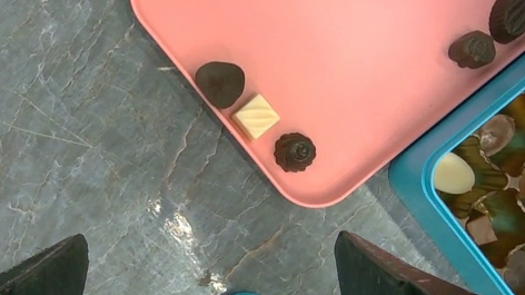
Which side of the white square chocolate near (257, 115), right or left in the camera view, faces away from the dark chocolate near (514, 9)? left
From the viewpoint of someone standing in front of the camera but facing away from the lens, on which side, right or left, does the dark chocolate near (514, 9) sit relative to the white square chocolate near (257, 115)? right
